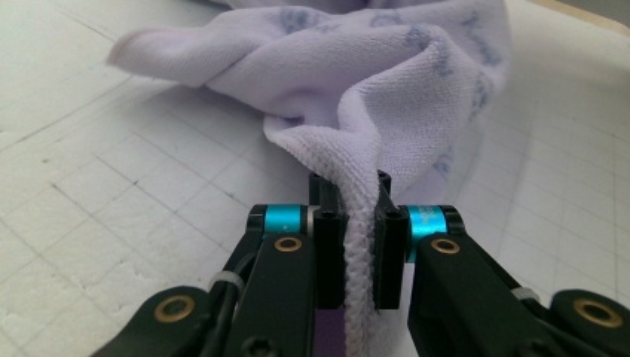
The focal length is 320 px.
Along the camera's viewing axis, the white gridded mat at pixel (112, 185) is 133 millimeters out.
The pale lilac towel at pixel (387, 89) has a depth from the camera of 123 millimeters.
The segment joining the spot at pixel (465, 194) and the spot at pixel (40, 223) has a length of 180 millimeters.
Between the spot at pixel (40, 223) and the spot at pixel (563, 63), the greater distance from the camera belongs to the spot at pixel (563, 63).
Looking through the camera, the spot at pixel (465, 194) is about 156 millimeters away.
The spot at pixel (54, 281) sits 107 millimeters from the camera.
